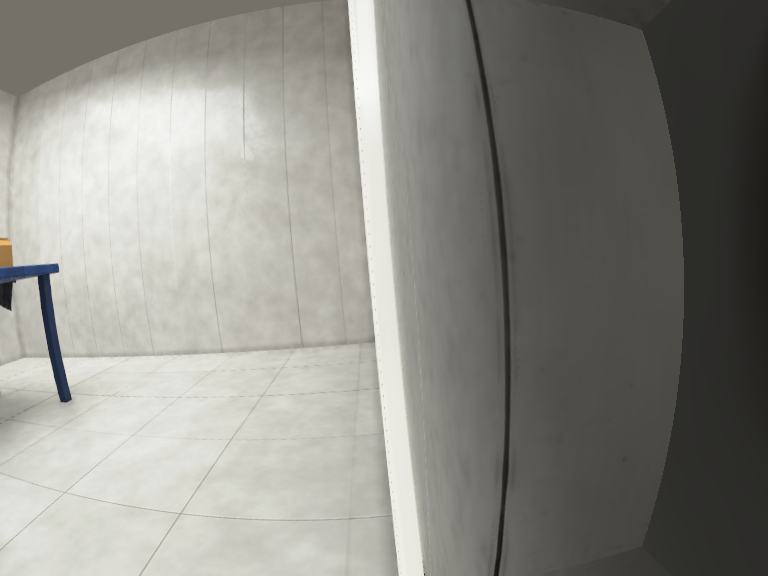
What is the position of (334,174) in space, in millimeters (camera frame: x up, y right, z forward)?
(759, -331, 2465)

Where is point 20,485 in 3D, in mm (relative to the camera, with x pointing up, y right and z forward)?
(-647, -1190, 719)

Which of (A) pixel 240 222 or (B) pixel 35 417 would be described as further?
(A) pixel 240 222

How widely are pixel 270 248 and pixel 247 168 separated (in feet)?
1.925

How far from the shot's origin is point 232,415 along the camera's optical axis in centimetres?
144.0

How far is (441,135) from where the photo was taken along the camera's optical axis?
220mm

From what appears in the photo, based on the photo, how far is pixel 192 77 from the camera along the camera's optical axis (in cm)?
233.7

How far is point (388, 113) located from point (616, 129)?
55.7cm

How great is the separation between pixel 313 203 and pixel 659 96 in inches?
100.01

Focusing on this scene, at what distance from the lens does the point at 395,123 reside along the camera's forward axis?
1.559ft

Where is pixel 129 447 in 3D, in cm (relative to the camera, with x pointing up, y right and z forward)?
(-58.8, -93.8, 110.5)

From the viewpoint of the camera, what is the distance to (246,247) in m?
2.484

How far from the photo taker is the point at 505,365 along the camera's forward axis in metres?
0.147

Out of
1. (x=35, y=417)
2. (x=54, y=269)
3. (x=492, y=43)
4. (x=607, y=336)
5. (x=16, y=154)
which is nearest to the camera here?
(x=607, y=336)

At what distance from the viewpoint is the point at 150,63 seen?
2298mm

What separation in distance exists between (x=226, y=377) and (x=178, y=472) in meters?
1.020

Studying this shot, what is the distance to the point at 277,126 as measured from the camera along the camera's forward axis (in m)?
2.413

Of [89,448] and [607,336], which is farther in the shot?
[89,448]

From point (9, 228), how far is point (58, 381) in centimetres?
227.5

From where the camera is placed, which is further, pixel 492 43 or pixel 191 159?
pixel 191 159

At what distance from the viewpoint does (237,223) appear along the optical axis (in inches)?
97.05

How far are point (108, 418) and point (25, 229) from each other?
2.517m

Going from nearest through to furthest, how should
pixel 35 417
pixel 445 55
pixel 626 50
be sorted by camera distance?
1. pixel 626 50
2. pixel 445 55
3. pixel 35 417
